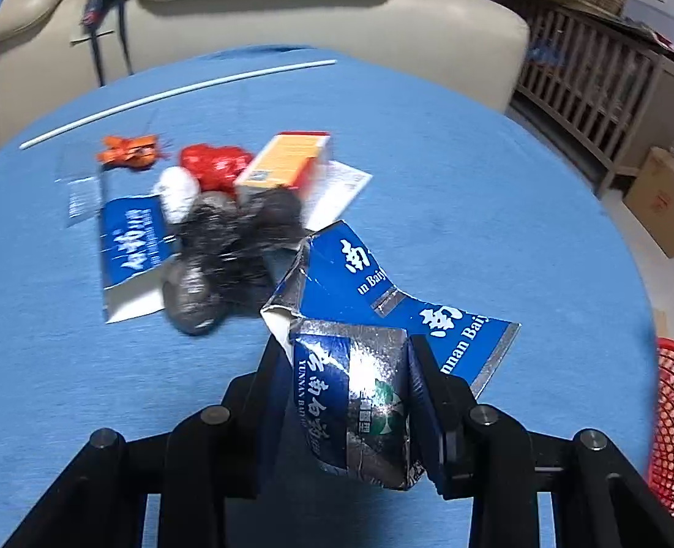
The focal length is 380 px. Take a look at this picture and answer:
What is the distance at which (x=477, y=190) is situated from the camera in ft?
1.266

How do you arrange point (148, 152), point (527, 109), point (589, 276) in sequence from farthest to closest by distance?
point (527, 109) > point (148, 152) > point (589, 276)

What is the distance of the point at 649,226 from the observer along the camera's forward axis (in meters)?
1.465

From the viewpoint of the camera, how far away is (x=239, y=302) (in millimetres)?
227

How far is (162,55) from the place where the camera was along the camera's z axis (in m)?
0.607

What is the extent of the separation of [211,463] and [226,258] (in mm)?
157

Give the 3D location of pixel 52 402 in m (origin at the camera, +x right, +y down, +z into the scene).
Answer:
(-0.187, 0.089, 0.186)

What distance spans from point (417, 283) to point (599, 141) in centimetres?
191.9

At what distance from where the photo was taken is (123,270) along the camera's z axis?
0.217m

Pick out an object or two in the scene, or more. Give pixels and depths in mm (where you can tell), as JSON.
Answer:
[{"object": "red wrapper", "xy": [213, 162], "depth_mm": 291}, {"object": "orange box", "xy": [284, 165], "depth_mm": 265}, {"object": "round blue table", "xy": [8, 349]}, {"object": "white stick", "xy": [174, 92], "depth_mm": 488}, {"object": "cream sofa", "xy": [284, 6], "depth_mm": 584}]

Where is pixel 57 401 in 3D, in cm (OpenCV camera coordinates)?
(-18.4, 8.8, 18.7)

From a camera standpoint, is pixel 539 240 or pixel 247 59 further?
pixel 247 59

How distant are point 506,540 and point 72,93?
3.058 feet

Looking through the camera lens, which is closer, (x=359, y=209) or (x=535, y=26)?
(x=359, y=209)

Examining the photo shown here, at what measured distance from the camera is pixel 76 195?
0.320m

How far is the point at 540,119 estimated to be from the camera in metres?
2.112

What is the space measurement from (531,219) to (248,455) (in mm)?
380

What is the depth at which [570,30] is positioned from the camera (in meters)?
1.478
